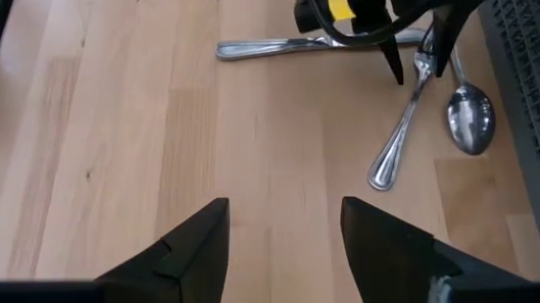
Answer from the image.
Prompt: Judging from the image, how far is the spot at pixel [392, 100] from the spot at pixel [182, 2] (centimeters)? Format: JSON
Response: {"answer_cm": 24.0}

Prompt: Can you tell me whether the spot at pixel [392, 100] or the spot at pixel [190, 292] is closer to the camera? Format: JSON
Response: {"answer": "spot at pixel [190, 292]"}

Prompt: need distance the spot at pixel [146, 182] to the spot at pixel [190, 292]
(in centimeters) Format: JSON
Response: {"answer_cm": 23.6}

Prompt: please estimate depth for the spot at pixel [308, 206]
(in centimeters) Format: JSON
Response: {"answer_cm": 27.5}

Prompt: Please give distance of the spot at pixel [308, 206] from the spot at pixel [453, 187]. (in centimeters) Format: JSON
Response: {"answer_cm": 12.2}

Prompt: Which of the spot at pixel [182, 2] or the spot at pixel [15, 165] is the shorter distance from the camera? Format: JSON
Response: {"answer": "spot at pixel [15, 165]"}

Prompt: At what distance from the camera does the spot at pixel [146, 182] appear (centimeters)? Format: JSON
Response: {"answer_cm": 28.2}

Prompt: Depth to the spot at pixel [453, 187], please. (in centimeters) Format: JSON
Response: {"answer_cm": 28.1}

